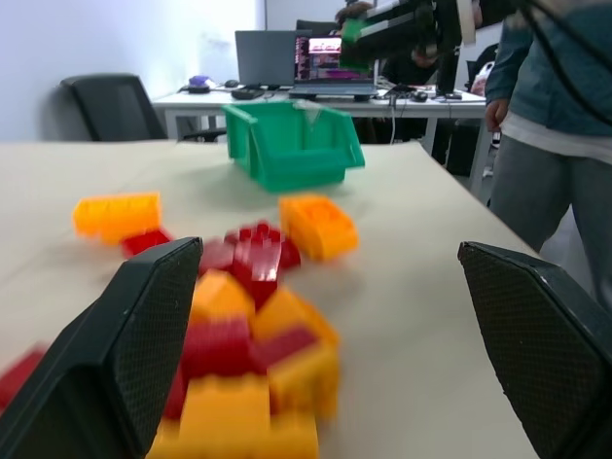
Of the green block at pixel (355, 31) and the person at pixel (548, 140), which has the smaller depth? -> the green block
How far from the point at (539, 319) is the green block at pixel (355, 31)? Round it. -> 28 cm
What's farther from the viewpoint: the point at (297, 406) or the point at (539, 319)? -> the point at (297, 406)
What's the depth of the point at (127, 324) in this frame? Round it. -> 6 cm
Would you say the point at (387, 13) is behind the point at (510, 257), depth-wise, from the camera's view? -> yes
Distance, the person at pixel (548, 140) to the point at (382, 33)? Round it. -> 74 cm
